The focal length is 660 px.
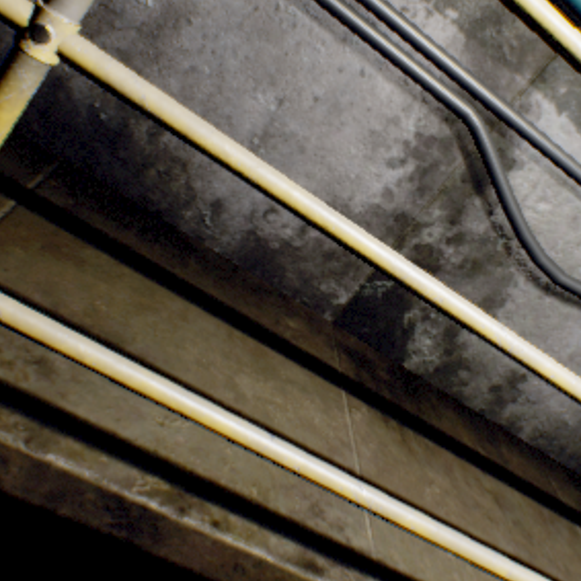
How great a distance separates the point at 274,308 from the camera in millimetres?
2622

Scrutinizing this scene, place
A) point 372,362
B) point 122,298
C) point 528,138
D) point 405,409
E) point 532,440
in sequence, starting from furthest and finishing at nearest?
point 532,440, point 372,362, point 405,409, point 528,138, point 122,298

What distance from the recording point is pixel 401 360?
2.99 meters

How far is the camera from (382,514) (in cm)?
146

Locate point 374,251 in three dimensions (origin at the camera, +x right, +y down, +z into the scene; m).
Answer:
(0.16, -0.07, 1.19)

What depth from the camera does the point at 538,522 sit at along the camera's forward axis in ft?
8.44

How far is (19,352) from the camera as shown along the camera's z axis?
158 centimetres

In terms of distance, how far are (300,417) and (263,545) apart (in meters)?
0.57

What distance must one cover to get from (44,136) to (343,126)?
1.10 meters

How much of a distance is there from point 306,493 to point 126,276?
0.86m

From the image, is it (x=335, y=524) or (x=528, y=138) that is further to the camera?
(x=528, y=138)

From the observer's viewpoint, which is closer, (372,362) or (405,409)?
(405,409)

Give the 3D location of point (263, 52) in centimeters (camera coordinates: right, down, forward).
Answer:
(-9, -88, 236)

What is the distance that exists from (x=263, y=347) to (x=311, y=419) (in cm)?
32

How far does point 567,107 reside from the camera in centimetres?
246

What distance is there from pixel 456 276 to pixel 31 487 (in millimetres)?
1901

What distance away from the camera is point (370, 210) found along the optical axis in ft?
8.70

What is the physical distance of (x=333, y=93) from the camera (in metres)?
2.43

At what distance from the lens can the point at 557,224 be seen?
8.85 feet

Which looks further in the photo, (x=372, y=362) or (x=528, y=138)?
(x=372, y=362)

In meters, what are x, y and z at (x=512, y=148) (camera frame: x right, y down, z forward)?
(0.91, -0.58, 2.54)

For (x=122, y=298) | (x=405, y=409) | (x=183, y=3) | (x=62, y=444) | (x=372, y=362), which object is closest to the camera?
(x=62, y=444)

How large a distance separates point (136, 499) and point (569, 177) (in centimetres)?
200
